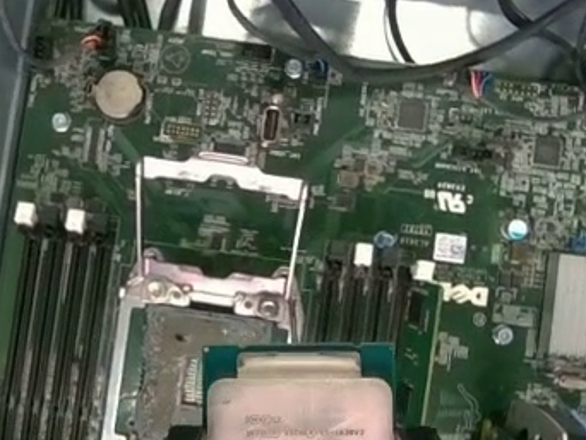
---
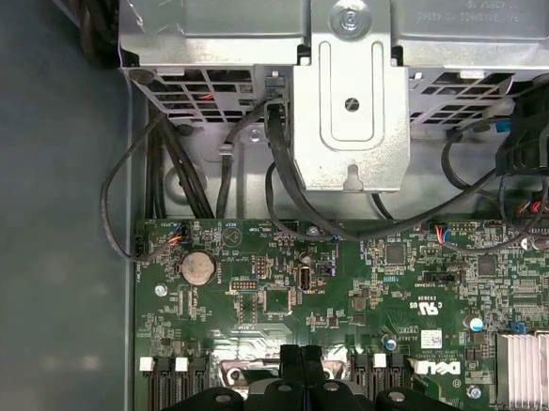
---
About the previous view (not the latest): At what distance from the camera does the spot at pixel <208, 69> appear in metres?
About 0.284 metres.
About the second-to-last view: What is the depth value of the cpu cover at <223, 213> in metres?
About 0.284 metres.
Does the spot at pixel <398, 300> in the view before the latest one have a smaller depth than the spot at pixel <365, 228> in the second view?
No.
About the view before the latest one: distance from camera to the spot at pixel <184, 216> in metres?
About 0.283 metres.
